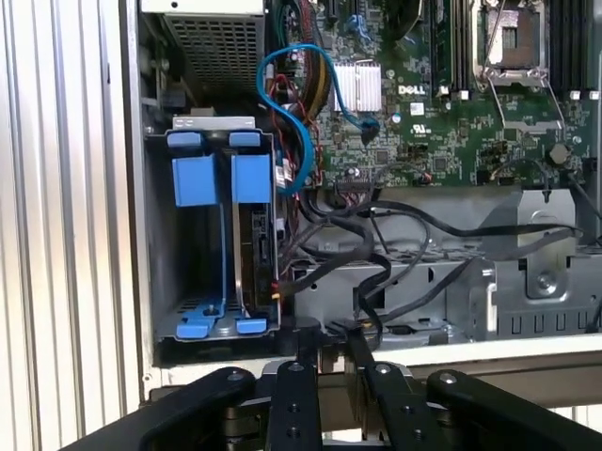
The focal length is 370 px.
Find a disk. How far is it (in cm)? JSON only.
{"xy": [256, 246], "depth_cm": 21.0}
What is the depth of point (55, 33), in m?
0.34
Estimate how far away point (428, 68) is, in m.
0.36
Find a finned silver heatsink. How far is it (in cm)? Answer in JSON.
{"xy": [356, 86], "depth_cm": 34.4}
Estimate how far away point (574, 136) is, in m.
0.38
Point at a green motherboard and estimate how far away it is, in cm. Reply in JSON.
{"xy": [442, 123], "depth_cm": 36.1}
